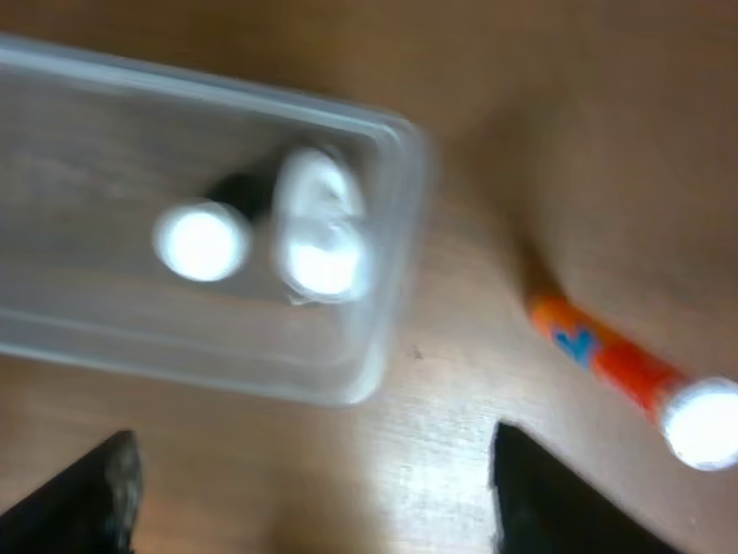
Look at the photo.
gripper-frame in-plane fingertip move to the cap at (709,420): Right 0.165 metres, then down 0.064 metres
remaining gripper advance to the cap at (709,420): 0.086 metres
